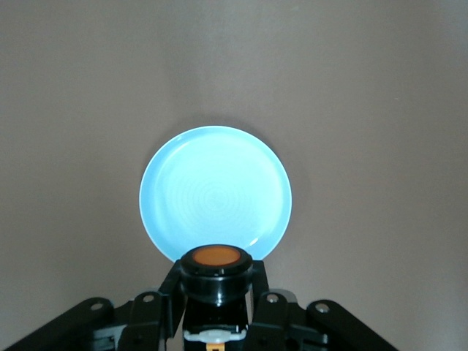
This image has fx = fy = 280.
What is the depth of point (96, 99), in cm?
34.0
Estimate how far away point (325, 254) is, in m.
0.38
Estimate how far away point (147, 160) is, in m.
0.35
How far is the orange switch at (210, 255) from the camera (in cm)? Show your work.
Actual size ≈ 2.4 cm
Opposite edges: (192, 255), (240, 255)
Apparent size = 240 − 192 = 48 px
Depth = focal length × actual size ÷ apparent size = 280 × 2.4 ÷ 48 = 14.0 cm
